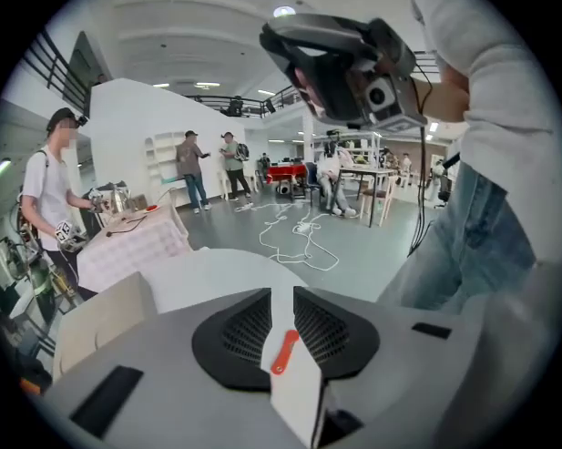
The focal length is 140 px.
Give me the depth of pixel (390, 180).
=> Roughly 4.4 feet.
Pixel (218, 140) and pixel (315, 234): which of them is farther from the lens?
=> Pixel (218, 140), it's more distant.
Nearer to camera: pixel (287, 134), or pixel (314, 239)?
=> I'd say pixel (314, 239).
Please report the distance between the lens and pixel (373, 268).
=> 3.3 feet, roughly.
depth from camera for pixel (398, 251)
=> 3.7 feet.
